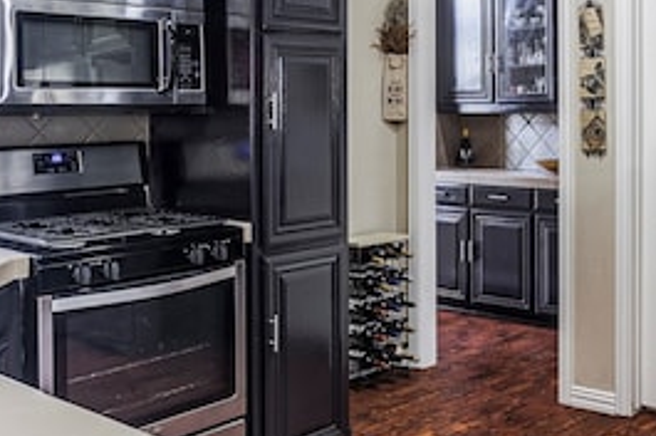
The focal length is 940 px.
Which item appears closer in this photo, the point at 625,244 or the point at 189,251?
the point at 189,251

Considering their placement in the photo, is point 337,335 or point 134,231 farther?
point 337,335

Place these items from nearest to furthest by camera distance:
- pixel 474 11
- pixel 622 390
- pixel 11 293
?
pixel 11 293 < pixel 622 390 < pixel 474 11

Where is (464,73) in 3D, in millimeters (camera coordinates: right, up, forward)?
(872, 927, 5897)

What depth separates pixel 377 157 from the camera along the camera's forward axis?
464 cm

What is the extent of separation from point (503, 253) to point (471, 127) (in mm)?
1103

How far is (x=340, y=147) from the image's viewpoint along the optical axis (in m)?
3.57

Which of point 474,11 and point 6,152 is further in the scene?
point 474,11

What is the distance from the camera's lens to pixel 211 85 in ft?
11.3

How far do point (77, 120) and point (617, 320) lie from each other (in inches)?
89.7

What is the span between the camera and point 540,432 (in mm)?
3786

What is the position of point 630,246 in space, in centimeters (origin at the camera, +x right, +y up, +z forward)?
(126, -12, 383)

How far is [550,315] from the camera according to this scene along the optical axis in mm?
5485

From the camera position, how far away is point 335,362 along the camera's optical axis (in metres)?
3.64

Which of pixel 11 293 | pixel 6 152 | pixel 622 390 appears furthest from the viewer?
pixel 622 390

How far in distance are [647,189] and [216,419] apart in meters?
1.95

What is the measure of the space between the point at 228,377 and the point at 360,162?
5.10 ft

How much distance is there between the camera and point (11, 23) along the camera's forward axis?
2880 millimetres

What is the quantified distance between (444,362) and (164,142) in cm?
198

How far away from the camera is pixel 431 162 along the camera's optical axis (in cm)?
469

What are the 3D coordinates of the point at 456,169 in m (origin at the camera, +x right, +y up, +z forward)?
(0.87, 0.33, 6.29)

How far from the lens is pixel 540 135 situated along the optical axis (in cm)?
607

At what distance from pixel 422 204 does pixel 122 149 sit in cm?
161
